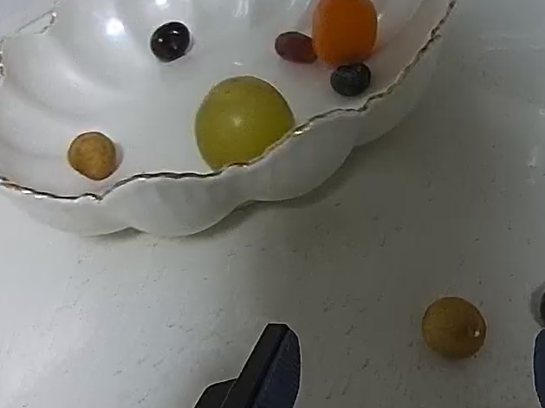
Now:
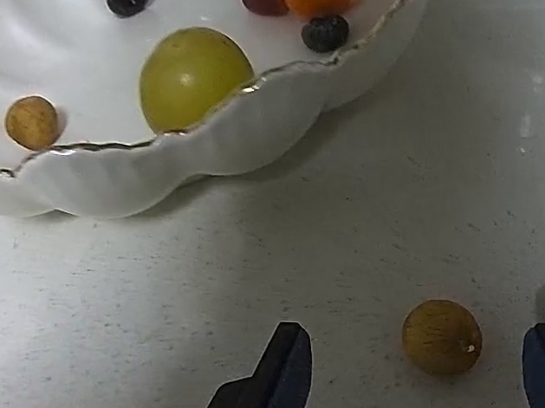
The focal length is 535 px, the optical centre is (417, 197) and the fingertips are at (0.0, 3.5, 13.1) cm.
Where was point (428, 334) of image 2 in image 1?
[443, 322]
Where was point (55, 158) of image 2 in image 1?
[144, 184]
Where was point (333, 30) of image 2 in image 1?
[357, 77]
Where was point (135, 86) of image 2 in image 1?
[190, 125]
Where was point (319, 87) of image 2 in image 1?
[353, 128]
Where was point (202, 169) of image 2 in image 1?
[255, 196]
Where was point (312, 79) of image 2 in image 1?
[348, 122]
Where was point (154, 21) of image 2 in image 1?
[194, 65]
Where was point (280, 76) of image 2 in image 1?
[323, 121]
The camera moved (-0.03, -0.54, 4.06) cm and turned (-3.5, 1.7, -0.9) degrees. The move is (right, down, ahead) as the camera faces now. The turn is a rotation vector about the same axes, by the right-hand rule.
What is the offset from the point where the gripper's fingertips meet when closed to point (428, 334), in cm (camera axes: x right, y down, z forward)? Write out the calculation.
Match in image 1: (443, 322)
Lens distortion: small
Corrected for the turn = (443, 322) rotated by (3.5, -1.7, 0.9) degrees = (425, 288)
Parallax in y = 288 - 334 = -46 px
Pixels from centre = 288 - 197 = 91 px
Depth = (focal length * move down - pixels from centre * move ahead) / parallax = (535 * (-0.54) - 91 * 4.06) / (-46) = (-288.9 - 369.46) / (-46) = -658.36 / (-46) = 14.3 cm
Right of the camera = (x - centre x) * depth / focal length = (428 - 417) * 14.3 / 535 = 0.3 cm
Down from the camera = (y - centre y) * depth / focal length = (334 - 197) * 14.3 / 535 = 3.7 cm
From the fingertips = (right, down, depth) - fingertips = (0.3, 3.7, 14.3) - (0.0, 3.5, 13.1) = (0.3, 0.2, 1.2) cm
If I closed now, would that point be between the fingertips? maybe
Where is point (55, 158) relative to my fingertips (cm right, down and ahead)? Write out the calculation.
Match in image 1: (144, 184)
Lens distortion: too large to triangulate
Estimated depth ≈ 11.8 cm
Right of the camera ≈ -9.6 cm
Down from the camera ≈ -1.0 cm
From the fingertips = (right, down, depth) - fingertips = (-9.6, -1.0, 11.8) - (0.0, 3.5, 13.1) = (-9.6, -4.5, -1.3) cm
If I closed now, would that point be between the fingertips? no
